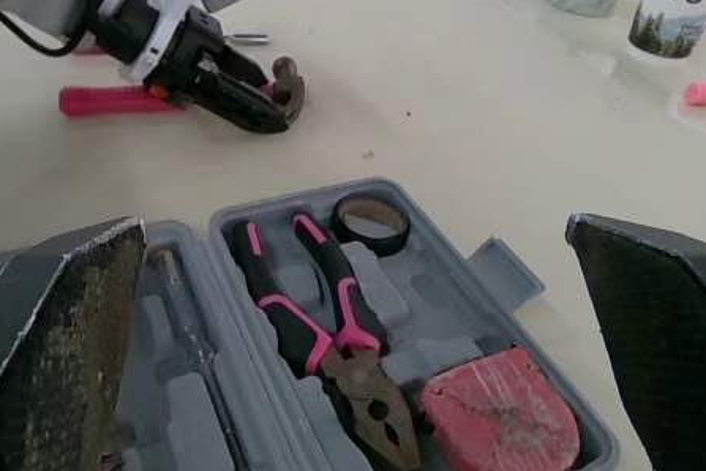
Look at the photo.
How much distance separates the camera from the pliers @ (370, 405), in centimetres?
approximately 25.3 centimetres
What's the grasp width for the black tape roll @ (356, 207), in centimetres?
approximately 4.1 centimetres
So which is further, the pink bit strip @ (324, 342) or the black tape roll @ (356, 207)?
the black tape roll
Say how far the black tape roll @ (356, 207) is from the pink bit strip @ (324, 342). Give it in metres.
approximately 0.099 metres
